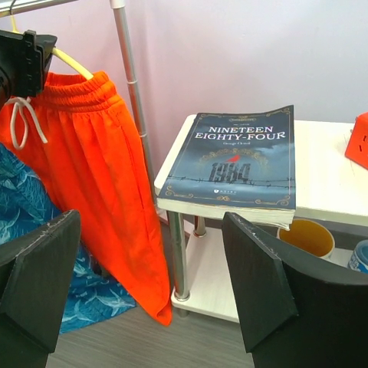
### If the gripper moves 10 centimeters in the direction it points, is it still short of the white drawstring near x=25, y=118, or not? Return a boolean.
true

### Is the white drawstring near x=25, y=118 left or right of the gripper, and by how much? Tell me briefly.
19.1 centimeters left, roughly.

